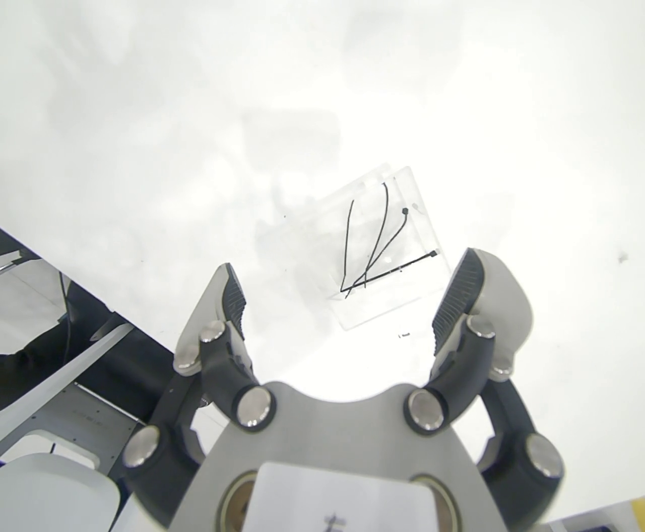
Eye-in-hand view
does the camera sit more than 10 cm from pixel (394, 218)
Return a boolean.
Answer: True
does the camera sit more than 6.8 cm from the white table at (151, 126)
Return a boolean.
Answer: True
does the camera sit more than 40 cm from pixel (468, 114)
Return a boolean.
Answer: False
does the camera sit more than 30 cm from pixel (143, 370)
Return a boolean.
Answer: True
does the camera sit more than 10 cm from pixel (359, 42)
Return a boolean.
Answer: True
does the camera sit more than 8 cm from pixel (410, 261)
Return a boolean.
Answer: True
